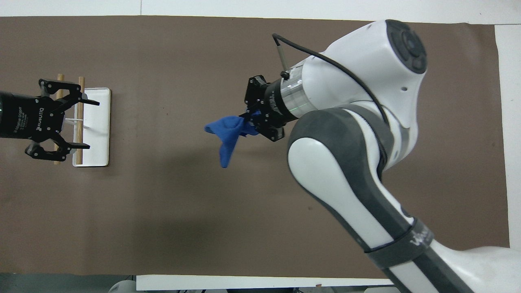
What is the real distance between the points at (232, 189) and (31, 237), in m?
0.605
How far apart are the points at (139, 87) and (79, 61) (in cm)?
21.4
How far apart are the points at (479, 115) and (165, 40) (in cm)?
101.2
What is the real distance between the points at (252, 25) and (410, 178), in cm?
68.6
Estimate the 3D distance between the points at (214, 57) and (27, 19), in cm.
61.1
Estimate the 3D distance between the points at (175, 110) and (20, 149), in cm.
48.4
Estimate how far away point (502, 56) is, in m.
0.877
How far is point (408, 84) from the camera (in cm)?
30.0
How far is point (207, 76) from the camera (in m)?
0.876
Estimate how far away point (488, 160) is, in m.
0.848
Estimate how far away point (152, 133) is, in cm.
84.9
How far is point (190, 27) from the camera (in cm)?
88.3
